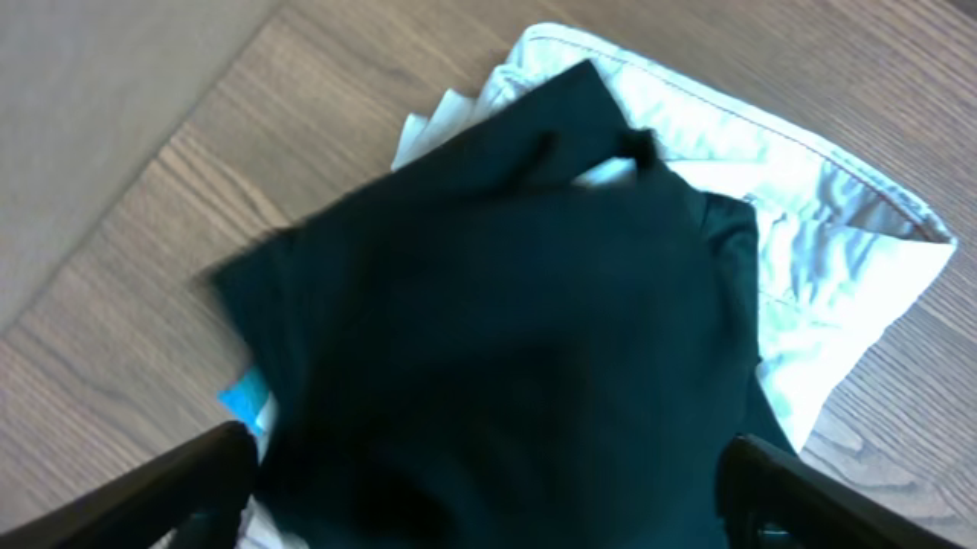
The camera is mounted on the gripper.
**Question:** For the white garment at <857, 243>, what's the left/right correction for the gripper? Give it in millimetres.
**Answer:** 152mm right, approximately.

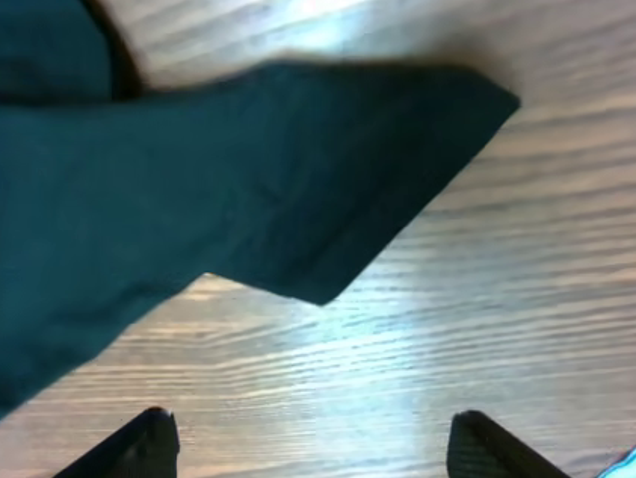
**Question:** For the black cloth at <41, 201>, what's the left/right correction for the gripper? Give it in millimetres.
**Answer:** 120mm left, approximately.

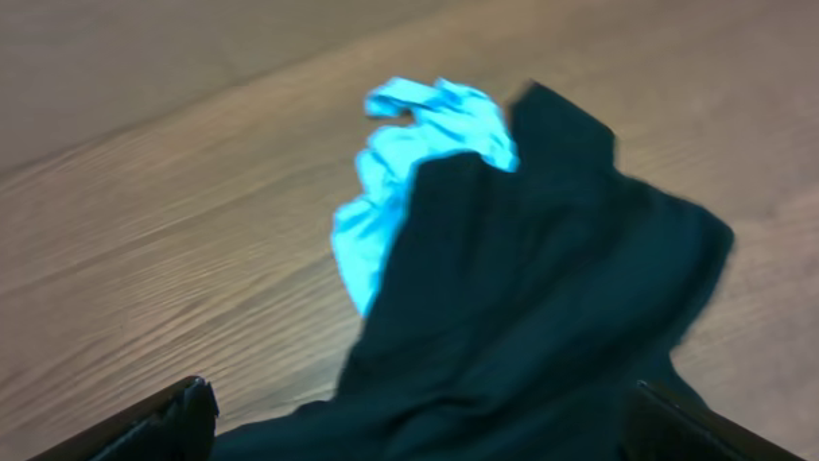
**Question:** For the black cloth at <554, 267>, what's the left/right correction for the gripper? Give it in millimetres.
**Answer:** 111mm right, approximately.

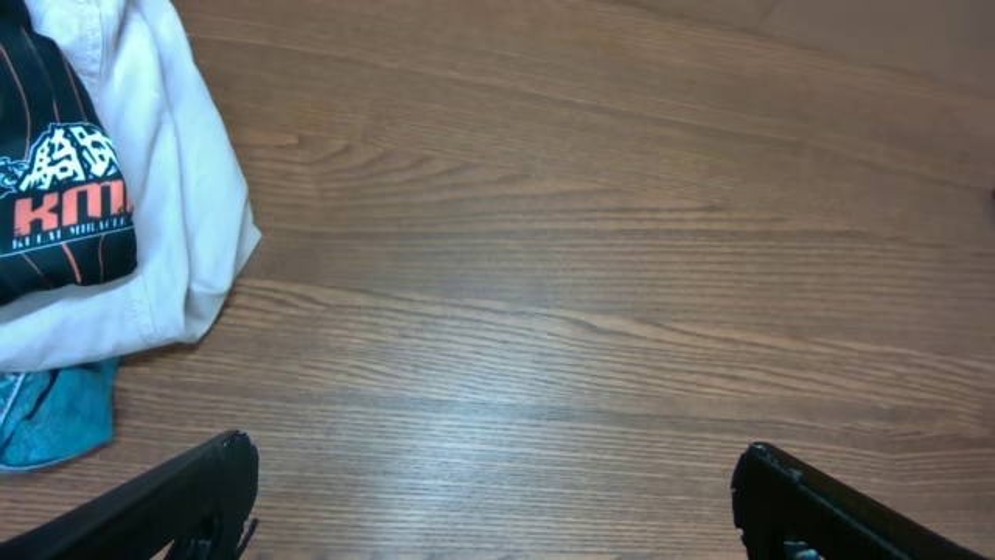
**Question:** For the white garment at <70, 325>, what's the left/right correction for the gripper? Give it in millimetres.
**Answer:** 216mm left, approximately.

